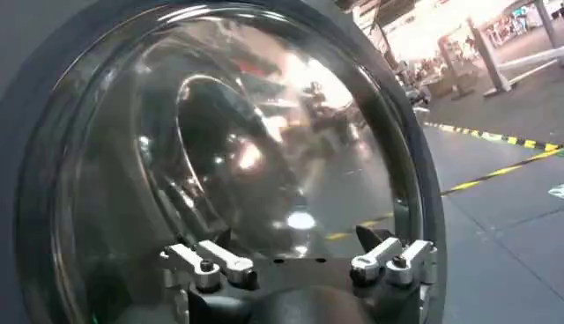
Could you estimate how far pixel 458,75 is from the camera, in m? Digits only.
5.10

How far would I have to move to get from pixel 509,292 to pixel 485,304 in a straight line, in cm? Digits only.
7

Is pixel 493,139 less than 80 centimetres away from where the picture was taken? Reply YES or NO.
NO.

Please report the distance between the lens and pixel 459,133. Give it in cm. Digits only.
257

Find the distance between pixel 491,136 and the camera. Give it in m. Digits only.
2.02

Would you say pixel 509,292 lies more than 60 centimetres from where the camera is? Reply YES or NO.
YES.

